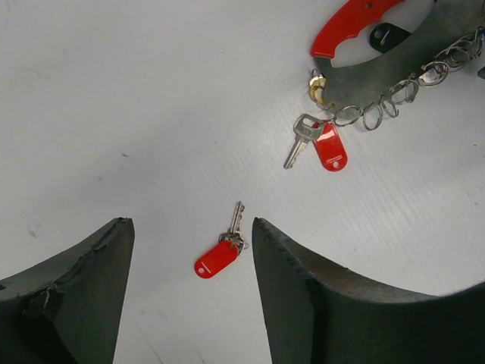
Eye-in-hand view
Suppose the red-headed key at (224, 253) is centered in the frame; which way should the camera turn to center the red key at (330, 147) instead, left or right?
right
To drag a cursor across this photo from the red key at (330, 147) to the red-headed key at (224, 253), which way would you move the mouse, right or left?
left
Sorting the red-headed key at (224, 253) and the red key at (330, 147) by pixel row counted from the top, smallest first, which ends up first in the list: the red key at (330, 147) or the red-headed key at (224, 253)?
the red key
